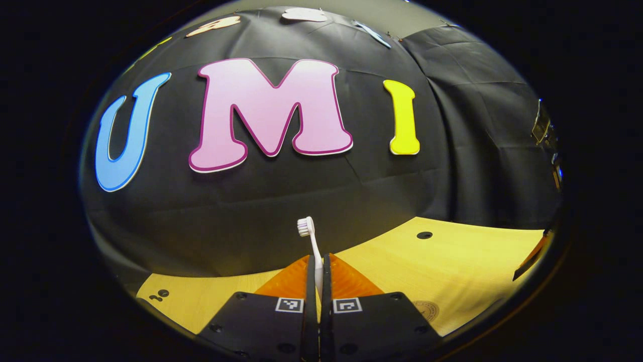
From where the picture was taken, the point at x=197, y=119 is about 228 millimetres away.
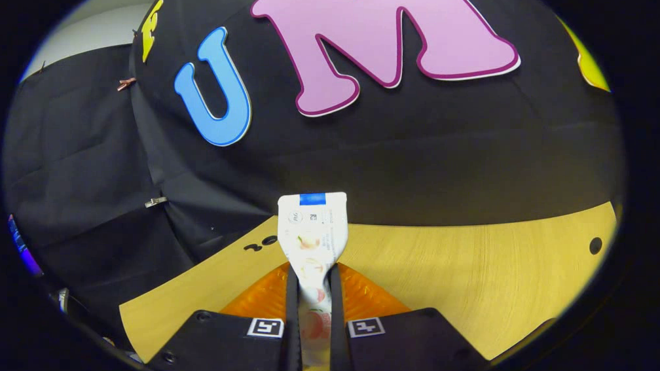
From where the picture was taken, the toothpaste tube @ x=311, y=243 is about 125 millimetres away.
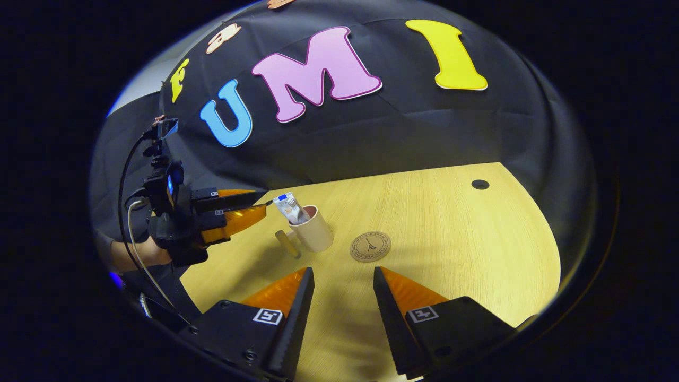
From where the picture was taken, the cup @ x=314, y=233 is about 348 millimetres away.
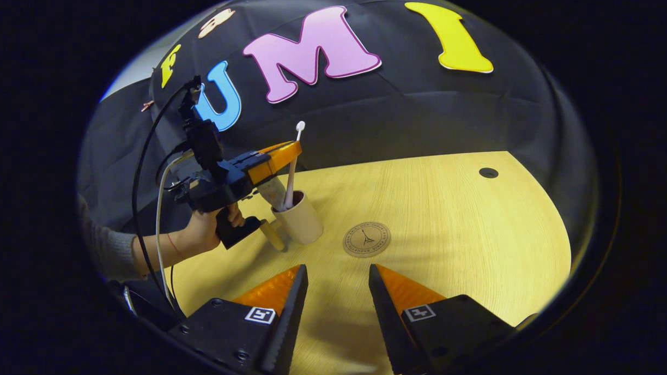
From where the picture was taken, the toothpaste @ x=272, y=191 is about 281 millimetres away.
